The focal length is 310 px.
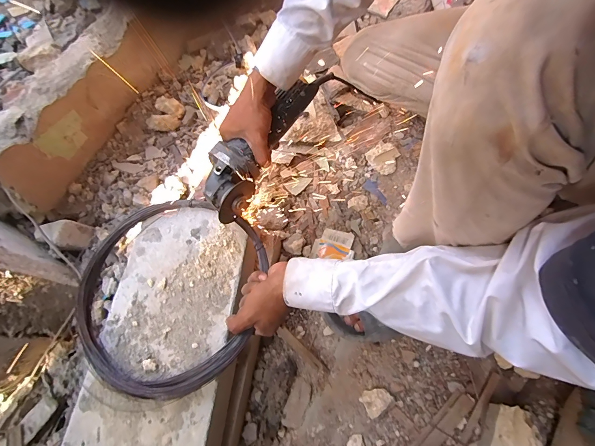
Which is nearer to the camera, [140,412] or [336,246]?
[140,412]

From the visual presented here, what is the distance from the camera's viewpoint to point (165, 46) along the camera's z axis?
2.550 feet

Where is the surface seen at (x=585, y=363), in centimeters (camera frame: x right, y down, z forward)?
(21.2, 10.3, 23.2)

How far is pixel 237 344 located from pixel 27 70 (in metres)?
0.845

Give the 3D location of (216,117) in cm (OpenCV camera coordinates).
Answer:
(-20.2, -26.4, 78.6)

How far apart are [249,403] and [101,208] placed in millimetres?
538

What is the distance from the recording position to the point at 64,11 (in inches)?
35.84

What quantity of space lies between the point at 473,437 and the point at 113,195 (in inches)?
32.69

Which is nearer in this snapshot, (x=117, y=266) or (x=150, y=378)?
(x=150, y=378)

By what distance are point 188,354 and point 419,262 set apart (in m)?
0.343

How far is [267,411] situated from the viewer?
0.505 metres

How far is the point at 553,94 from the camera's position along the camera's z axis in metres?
0.170

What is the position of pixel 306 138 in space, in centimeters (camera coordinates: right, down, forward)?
(2.1, -19.4, 71.7)

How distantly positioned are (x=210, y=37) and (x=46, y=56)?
1.283ft

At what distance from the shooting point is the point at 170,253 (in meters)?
0.519

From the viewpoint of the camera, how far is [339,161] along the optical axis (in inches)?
28.18

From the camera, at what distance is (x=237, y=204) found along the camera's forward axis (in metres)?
0.484

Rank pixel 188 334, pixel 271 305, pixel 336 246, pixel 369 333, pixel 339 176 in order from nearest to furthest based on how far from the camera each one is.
pixel 271 305 → pixel 188 334 → pixel 369 333 → pixel 336 246 → pixel 339 176

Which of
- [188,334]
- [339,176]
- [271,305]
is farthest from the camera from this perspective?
[339,176]

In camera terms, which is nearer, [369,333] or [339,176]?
[369,333]

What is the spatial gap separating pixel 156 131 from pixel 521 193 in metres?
0.770

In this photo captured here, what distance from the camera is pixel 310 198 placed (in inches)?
27.02

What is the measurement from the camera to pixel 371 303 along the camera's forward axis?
0.350 m
